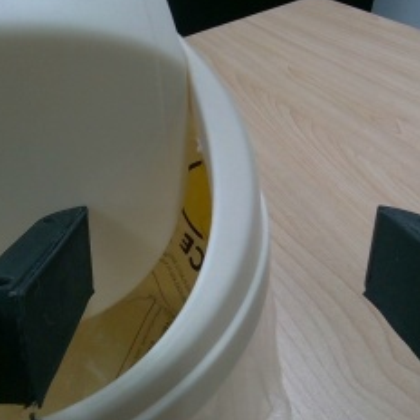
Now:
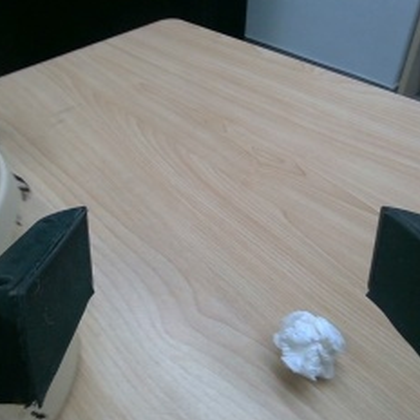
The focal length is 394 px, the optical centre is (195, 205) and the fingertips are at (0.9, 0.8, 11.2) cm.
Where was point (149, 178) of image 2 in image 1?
[312, 180]
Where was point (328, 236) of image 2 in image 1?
out of view
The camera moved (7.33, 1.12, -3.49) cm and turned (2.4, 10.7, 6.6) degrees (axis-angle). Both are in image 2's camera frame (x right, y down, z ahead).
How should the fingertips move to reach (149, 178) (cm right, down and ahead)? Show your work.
Same point in image 1: (312, 180)
Lens distortion: small
Corrected for the turn = (312, 180) rotated by (-2.4, -10.7, -6.6) degrees = (233, 189)
Shift in x = 233 - 149 = 84 px
Pixels from centre = 233 - 195 = 38 px
Depth = (focal length × move right - pixels from centre × move ahead) / shift = (394 × 7.33 - 38 × (-3.49)) / 84 = (2888.02 - (-132.62)) / 84 = 3020.64 / 84 = 36.0 cm
Right of the camera = (x - centre x) × depth / focal length = (149 - 195) × 36.0 / 394 = -4.2 cm
Down from the camera = (y - centre y) × depth / focal length = (178 - 205) × 36.0 / 394 = -2.5 cm
From the fingertips = (right, down, depth) - fingertips = (-4.2, -2.5, 36.0) - (0.9, 0.8, 11.2) = (-5.1, -3.3, 24.8) cm
Would closing now pinch that exact spot? no
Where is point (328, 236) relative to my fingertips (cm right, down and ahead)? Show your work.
Same point in image 1: out of view, so can't triangulate
Depth by eye ≈ 29.5 cm
Right of the camera = (x - centre x) × depth / focal length = (328 - 195) × 29.5 / 394 = 10.0 cm
Down from the camera = (y - centre y) × depth / focal length = (236 - 205) × 29.5 / 394 = 2.3 cm
From the fingertips = (right, down, depth) - fingertips = (10.0, 2.3, 29.5) - (0.9, 0.8, 11.2) = (9.1, 1.5, 18.3) cm
Would closing now pinch that exact spot? no
